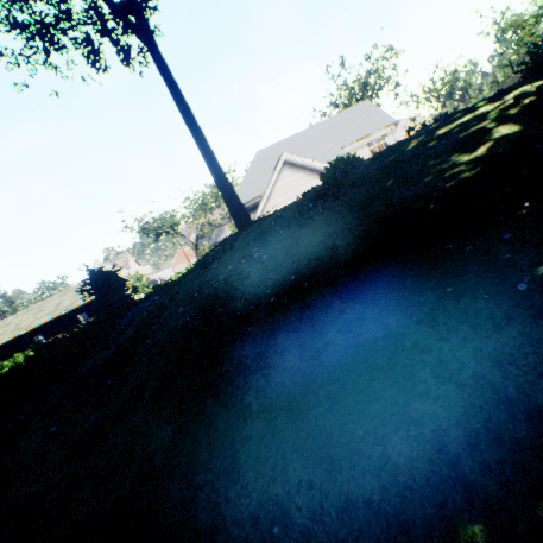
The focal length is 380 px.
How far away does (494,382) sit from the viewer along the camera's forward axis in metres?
2.97

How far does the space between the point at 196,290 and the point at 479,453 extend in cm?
802

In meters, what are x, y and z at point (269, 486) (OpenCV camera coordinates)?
(-0.01, 1.96, 3.40)

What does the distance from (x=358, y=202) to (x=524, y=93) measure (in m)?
3.60

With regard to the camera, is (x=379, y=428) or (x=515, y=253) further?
(x=515, y=253)

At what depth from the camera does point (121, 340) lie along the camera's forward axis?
1106cm

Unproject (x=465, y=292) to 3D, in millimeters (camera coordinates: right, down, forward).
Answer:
(2078, 226, 3895)

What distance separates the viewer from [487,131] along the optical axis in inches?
247

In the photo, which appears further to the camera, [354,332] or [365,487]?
[354,332]

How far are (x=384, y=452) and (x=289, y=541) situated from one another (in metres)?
1.01

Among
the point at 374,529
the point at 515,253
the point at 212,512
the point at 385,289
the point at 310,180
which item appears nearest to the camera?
the point at 374,529

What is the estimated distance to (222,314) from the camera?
7100mm

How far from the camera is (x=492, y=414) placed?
278 centimetres

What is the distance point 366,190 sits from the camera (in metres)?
7.61

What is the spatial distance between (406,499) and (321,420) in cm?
116

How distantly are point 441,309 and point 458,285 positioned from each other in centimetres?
36

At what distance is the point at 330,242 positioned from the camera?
6.65m

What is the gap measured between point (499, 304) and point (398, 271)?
138cm

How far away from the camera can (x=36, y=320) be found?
42379mm

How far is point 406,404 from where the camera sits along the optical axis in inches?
128

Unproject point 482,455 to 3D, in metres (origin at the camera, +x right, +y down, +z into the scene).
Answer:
(1.54, 1.34, 2.58)

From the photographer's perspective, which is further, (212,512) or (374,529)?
(212,512)

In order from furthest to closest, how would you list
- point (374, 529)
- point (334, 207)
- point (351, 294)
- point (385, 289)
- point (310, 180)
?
point (310, 180) > point (334, 207) > point (351, 294) > point (385, 289) > point (374, 529)
